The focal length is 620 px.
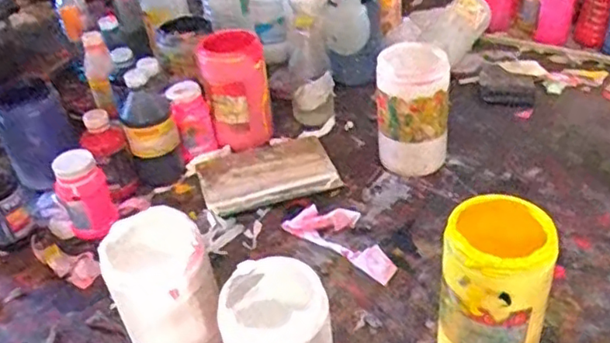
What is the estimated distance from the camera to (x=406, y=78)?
78.9cm

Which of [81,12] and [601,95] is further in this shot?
[81,12]

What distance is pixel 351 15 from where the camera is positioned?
1.039m

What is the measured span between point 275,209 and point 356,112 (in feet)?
0.891

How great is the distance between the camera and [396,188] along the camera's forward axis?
840 mm

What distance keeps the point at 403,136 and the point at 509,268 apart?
348 millimetres

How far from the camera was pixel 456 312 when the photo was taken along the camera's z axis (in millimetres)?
546

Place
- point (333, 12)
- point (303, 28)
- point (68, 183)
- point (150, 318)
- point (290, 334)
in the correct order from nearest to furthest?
point (290, 334) < point (150, 318) < point (68, 183) < point (303, 28) < point (333, 12)

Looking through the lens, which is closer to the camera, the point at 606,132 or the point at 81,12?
the point at 606,132

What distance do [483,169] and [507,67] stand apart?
0.279 meters

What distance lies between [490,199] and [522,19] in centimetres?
72.9

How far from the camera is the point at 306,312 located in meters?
0.498

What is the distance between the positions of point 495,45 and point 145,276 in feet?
2.745

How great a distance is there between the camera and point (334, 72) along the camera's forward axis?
3.218ft

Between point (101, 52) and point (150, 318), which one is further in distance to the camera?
point (101, 52)

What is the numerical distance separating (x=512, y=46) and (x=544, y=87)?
0.158 meters

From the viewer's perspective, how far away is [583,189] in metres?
0.805

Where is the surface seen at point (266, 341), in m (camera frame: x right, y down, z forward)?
(-0.031, 0.136, 0.493)

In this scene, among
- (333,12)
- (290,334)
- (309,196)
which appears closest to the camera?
(290,334)

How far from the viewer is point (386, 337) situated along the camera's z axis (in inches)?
25.47

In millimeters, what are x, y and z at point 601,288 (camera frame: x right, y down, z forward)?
(323, 127, 673)

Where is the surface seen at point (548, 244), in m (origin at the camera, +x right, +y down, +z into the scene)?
(0.202, 0.061, 0.511)

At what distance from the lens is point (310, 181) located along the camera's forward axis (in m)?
0.851
